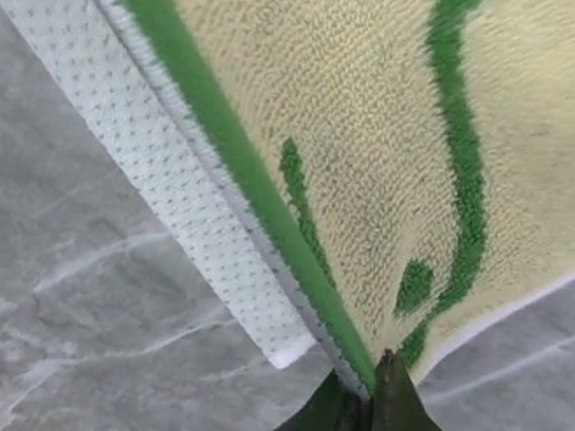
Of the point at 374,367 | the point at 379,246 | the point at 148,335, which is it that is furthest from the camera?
the point at 148,335

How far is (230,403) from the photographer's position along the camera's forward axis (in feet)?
0.636

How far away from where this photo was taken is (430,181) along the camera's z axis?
0.521 feet

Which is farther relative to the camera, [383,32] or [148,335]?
[148,335]

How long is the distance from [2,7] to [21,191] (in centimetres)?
3.9

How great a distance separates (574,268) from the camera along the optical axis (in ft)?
0.572

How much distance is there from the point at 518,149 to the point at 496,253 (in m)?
0.027

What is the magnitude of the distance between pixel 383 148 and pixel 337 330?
4.7 cm

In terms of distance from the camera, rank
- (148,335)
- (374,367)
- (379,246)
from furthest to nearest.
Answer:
(148,335) > (379,246) > (374,367)

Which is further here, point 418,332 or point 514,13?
point 418,332

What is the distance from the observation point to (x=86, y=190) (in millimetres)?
166

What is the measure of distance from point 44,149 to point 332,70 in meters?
0.066

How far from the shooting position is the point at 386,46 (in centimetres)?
14.6

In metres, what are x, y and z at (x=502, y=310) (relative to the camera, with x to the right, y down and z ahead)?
(0.058, 0.026, 0.180)

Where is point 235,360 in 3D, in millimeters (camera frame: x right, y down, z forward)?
(-14, 39, 188)

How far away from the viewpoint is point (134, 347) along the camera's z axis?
185 millimetres

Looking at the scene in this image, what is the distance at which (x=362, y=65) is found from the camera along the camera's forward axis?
14.6 cm

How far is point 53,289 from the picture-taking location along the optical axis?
6.98 inches

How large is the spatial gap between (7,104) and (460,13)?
3.81 inches

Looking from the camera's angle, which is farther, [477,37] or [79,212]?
[79,212]

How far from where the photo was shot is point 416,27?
5.72 inches

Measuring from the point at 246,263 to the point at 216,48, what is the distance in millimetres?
57

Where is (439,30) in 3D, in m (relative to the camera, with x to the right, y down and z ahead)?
(0.032, -0.039, 0.146)
